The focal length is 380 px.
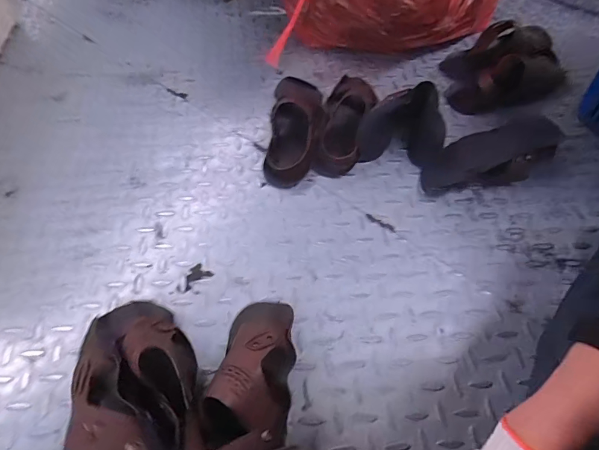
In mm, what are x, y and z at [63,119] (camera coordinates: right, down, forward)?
(-448, -201, 721)

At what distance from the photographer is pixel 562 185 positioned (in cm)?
68.3

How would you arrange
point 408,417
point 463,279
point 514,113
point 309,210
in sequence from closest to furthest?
point 408,417 < point 463,279 < point 309,210 < point 514,113

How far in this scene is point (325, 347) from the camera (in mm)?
499

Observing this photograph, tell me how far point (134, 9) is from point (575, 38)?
110.5 centimetres

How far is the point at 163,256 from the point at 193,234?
55 millimetres

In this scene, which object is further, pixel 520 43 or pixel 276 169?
pixel 520 43

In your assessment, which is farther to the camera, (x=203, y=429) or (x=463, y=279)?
(x=463, y=279)

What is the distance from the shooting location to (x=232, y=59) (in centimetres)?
86.1

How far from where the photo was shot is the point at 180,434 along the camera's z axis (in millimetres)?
378

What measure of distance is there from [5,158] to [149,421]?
0.561 meters

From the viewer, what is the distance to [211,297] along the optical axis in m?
0.533

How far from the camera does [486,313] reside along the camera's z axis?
53.2 cm

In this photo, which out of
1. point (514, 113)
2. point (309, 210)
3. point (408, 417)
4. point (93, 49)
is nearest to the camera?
point (408, 417)

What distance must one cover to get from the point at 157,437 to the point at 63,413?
162 mm

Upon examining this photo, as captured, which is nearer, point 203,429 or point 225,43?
point 203,429

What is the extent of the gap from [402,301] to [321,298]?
0.376ft

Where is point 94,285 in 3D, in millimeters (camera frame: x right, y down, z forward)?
(-291, 86, 538)

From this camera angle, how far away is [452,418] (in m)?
0.458

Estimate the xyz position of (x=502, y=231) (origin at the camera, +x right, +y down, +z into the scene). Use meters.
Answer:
(0.330, 0.011, 0.616)

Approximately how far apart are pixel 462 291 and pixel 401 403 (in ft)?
0.609

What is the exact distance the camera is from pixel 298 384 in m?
0.473

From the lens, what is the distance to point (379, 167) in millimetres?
685
